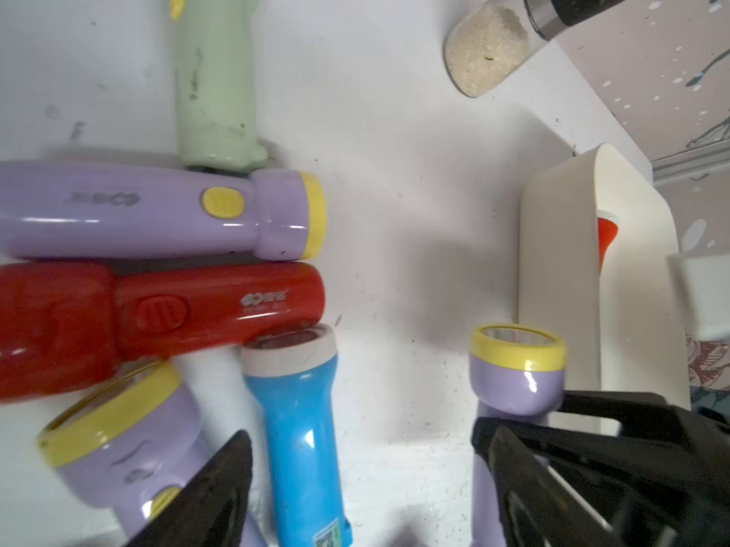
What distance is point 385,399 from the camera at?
about 0.220 m

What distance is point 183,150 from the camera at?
about 0.143 m

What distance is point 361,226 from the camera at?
about 0.221 m

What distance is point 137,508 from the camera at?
about 0.113 m

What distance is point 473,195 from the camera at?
about 0.293 m

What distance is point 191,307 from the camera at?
about 0.126 m

